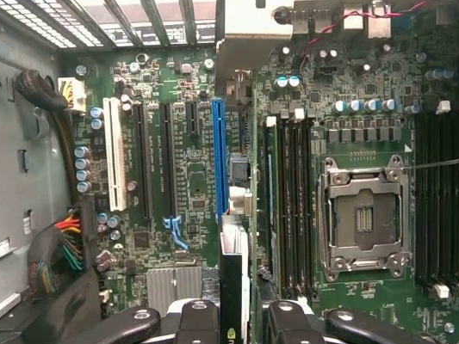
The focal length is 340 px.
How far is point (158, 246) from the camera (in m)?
0.275
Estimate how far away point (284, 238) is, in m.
0.274
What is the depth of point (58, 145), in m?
0.258
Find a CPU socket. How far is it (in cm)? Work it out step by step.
Position in the image: (363, 218)
Edges: (362, 169), (365, 269)
Size in the image = √((365 − 362)² + (269 − 169)²) = 100 px
True size ≈ 8.3 cm
Distance from the camera = focal length × true size ÷ size in the image = 340 × 8.3 ÷ 100 = 28.2 cm
